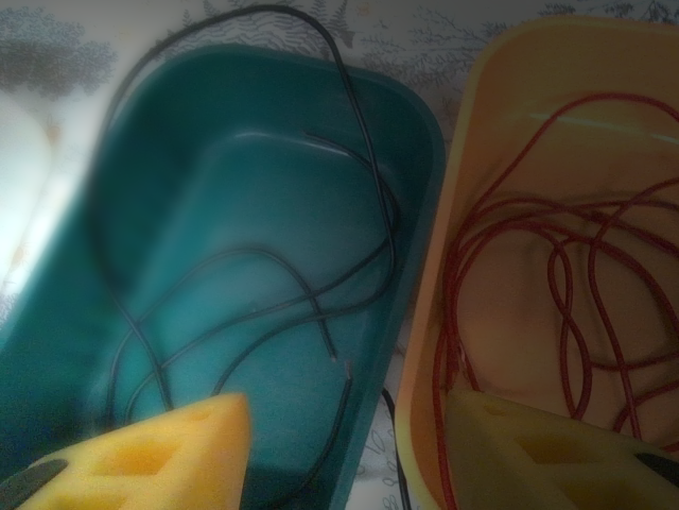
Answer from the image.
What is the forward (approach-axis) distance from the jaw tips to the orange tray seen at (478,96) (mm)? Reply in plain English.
I'd say 151 millimetres.

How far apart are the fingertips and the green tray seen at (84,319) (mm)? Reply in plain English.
181 millimetres.

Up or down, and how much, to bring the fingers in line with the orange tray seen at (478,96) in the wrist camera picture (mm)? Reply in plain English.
Estimate: 56 millimetres up.

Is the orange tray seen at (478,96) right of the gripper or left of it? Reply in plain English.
Should be right.

